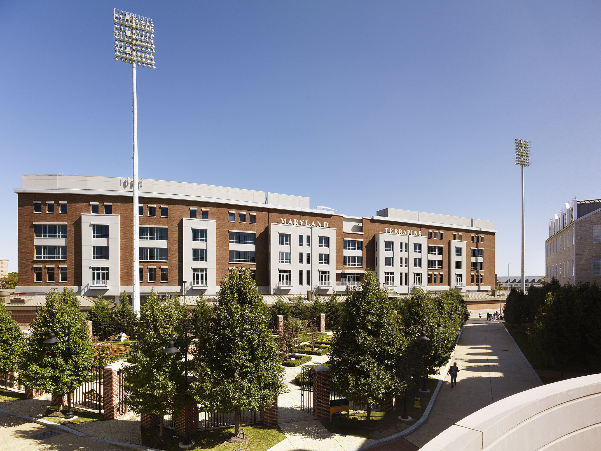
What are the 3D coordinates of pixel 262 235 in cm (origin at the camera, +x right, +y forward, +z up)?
(-629, 6283, -165)

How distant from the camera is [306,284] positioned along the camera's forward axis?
6433cm

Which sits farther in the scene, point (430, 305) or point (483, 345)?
point (483, 345)

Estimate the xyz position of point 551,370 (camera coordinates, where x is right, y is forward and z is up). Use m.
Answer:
(19.70, 28.42, -11.36)

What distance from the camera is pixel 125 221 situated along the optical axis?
55256 millimetres

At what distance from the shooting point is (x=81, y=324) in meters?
21.8

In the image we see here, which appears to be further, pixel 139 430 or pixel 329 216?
pixel 329 216

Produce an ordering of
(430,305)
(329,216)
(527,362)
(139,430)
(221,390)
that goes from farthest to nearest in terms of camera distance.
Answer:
(329,216) > (527,362) > (430,305) > (139,430) > (221,390)

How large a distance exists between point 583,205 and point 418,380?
118 feet

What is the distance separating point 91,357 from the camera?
2146 centimetres

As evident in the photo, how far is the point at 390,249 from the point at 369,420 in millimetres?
56747

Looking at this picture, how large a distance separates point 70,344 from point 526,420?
74.1 ft

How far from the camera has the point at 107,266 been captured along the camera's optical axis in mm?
54037

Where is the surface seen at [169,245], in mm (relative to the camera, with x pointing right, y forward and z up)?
(-19367, 56470, -3044)

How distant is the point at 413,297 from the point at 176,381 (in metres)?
15.8

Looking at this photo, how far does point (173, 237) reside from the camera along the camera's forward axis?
56.9m

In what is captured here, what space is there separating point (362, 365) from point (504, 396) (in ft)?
36.8

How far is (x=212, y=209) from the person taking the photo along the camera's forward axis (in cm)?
5945

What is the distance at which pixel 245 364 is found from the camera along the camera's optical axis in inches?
629

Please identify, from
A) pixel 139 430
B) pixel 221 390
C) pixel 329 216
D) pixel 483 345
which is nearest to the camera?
pixel 221 390

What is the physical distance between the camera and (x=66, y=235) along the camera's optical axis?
54.0m

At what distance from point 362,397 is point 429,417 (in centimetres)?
501

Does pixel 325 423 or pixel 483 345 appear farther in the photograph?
pixel 483 345
